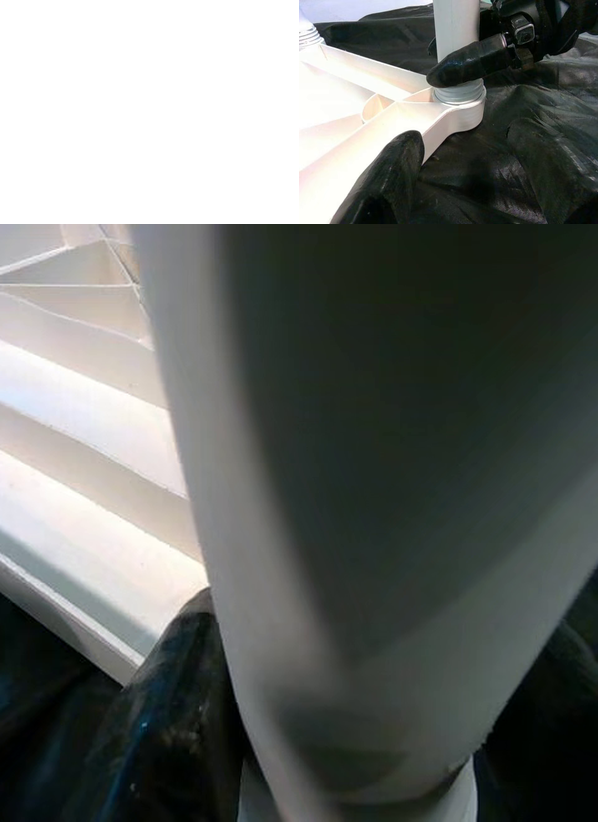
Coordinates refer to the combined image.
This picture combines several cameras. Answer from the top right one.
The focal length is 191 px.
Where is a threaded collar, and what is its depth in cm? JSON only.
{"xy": [457, 93], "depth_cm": 16.0}
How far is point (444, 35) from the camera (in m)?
0.142
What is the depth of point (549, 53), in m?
0.149
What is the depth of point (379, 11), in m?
0.596
